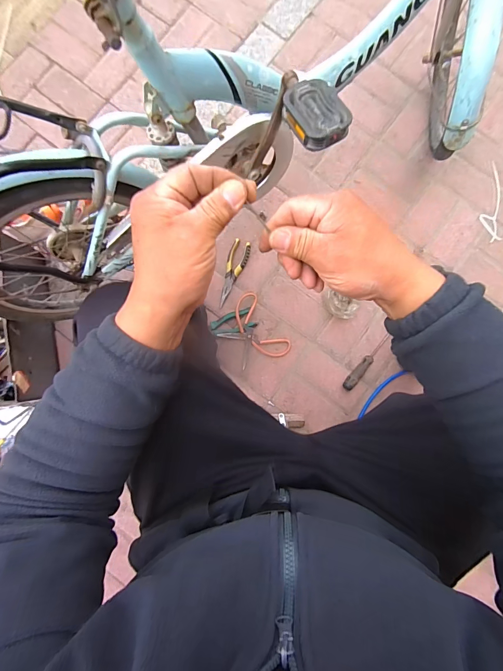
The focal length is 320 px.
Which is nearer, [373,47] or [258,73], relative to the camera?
[258,73]

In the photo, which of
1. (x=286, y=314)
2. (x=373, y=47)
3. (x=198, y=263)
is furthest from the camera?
(x=286, y=314)

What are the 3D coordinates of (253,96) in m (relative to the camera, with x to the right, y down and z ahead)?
(0.003, -0.389, 0.525)

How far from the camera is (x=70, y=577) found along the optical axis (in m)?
0.23

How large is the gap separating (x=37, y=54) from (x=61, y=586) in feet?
4.22

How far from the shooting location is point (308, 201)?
0.27 meters

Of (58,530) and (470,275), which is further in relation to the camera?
(470,275)

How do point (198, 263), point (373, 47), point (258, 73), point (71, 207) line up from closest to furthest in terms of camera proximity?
point (198, 263) → point (258, 73) → point (373, 47) → point (71, 207)

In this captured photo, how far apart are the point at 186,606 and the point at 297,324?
740mm

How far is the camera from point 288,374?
882mm

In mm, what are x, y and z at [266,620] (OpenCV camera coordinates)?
(10, 183, 208)

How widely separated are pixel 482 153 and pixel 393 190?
0.944 feet

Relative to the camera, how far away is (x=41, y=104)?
2.965ft

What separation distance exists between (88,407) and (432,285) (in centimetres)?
29.9

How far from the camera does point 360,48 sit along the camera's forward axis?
55.6cm

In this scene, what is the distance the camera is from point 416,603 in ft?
0.73

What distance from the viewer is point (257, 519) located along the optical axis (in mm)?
293

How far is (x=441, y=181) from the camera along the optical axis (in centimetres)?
92.5

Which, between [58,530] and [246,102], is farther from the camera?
[246,102]

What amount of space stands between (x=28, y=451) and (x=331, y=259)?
29.8 centimetres

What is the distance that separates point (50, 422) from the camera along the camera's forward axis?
0.27m

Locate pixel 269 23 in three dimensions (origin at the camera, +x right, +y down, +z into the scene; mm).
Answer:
(53, -904, 935)

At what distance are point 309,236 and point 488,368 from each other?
176 mm
